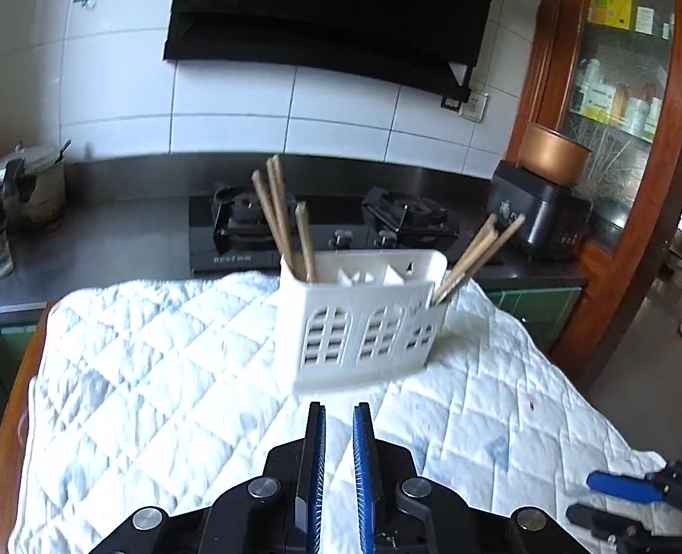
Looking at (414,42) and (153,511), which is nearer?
(153,511)

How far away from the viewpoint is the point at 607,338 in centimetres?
102.6

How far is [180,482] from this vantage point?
272mm

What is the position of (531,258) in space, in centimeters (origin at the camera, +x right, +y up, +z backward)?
(55.1, 6.6, -99.0)

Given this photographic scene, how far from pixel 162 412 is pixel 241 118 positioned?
84.8 cm

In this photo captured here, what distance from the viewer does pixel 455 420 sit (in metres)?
0.397

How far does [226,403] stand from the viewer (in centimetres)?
36.4

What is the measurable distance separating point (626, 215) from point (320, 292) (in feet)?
3.741

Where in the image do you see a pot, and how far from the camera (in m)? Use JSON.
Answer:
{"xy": [31, 187], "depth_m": 0.599}

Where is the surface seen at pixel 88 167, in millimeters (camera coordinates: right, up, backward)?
(-670, 316, -810)

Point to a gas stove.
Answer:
(328, 228)

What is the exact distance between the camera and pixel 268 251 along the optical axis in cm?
72.4

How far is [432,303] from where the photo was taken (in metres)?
0.396

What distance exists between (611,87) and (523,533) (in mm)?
1413

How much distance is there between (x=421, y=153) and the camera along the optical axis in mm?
1199

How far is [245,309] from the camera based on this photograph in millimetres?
515

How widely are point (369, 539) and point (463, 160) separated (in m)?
1.371

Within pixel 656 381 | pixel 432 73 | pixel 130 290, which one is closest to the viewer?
pixel 130 290

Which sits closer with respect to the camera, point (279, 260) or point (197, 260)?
point (197, 260)
